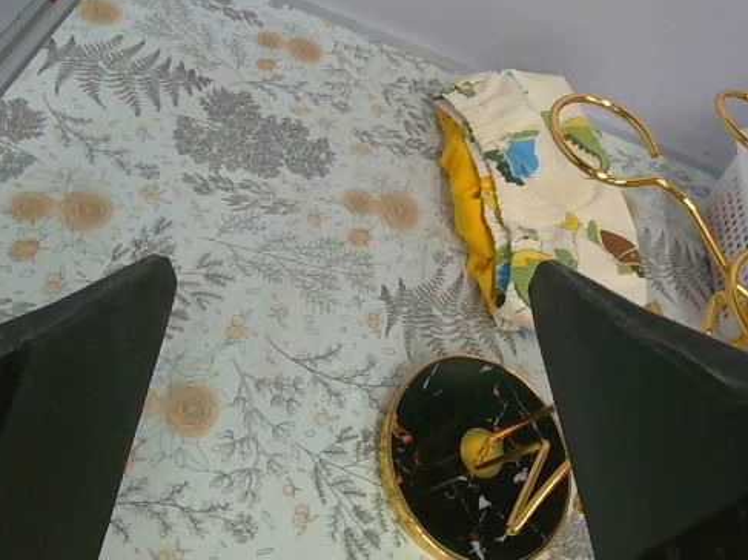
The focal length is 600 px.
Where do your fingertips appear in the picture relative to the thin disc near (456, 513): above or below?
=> In the picture, the fingertips are above the thin disc near (456, 513).
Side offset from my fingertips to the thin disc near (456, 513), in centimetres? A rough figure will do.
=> My estimate is 7 centimetres right.
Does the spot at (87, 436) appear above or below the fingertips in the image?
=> In the image, the spot at (87, 436) is below the fingertips.
